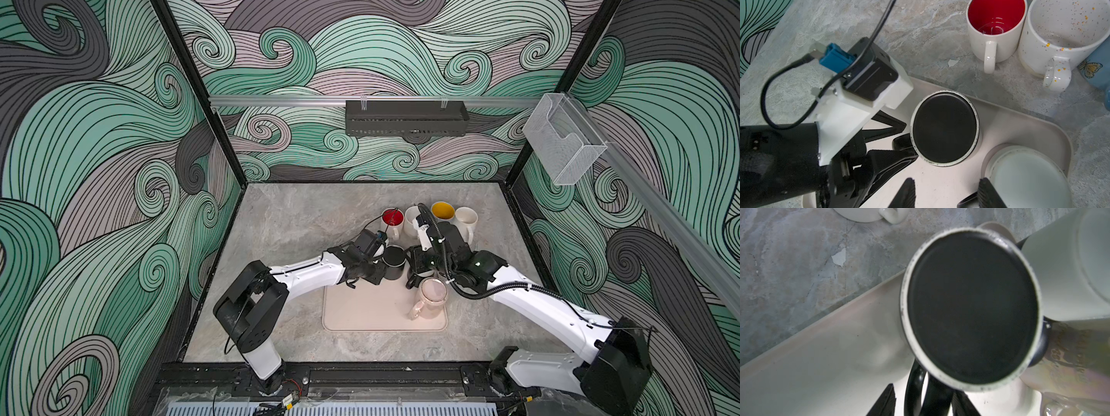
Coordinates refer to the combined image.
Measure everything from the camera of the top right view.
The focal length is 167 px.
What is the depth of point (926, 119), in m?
0.193
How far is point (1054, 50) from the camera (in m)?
0.193
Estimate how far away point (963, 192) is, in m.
0.246
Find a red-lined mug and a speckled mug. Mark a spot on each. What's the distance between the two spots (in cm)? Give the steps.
Red-lined mug: at (997, 12), depth ≈ 28.5 cm
Speckled mug: at (1069, 19), depth ≈ 24.7 cm
Offset across the image ≈ 9.8 cm
Depth offset = 28.5 - 24.7 = 3.8 cm
Total distance = √(offset across the image² + depth offset²) = √(9.8² + 3.8²) = 10.5 cm
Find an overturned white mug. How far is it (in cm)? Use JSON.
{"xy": [1030, 189], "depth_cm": 14.4}
